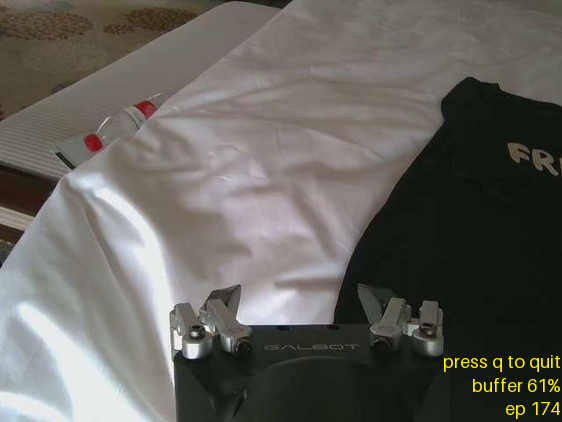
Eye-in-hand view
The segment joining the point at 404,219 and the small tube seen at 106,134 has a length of 0.58 meters.
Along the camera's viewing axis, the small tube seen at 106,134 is 0.67 meters out.
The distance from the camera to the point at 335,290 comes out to 0.31 meters.
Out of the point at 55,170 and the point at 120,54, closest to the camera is the point at 55,170.
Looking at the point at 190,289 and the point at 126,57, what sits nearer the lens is the point at 190,289.
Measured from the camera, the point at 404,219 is 0.37 meters away.
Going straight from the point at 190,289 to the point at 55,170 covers 0.51 meters.
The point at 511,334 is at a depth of 0.28 meters.
